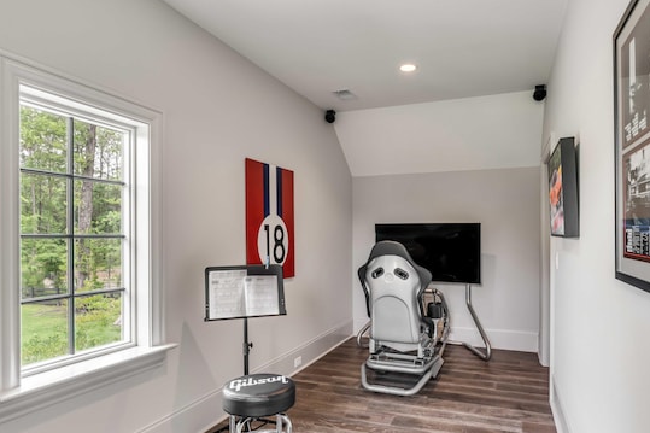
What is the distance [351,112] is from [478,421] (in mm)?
3382

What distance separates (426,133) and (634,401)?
12.9ft

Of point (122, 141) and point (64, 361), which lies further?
point (122, 141)

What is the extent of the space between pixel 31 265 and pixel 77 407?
2.33 ft

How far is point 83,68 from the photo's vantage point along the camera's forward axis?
224cm

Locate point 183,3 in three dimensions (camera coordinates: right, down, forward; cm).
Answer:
(-85, -129, 273)

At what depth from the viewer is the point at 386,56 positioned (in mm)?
3435

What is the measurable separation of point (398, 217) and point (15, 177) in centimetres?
417

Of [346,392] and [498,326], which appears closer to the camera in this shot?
[346,392]

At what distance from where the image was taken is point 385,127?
4972mm

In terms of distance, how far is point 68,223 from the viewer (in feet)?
7.51

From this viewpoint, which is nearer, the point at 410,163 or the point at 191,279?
the point at 191,279

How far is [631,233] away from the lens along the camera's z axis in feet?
3.97

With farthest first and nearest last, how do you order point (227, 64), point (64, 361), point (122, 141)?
point (227, 64) → point (122, 141) → point (64, 361)

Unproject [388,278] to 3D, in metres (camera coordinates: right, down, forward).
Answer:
(0.54, 0.52, 3.67)

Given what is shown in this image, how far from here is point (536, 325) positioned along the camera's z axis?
474cm

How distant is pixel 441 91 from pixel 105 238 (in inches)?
127

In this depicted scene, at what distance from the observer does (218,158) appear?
10.5ft

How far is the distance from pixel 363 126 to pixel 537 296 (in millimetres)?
2732

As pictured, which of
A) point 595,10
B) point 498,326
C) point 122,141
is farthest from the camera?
point 498,326

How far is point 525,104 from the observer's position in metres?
4.31

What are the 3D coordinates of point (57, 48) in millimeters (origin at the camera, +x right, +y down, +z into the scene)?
(-1241, -778, 2121)

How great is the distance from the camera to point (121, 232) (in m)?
2.59
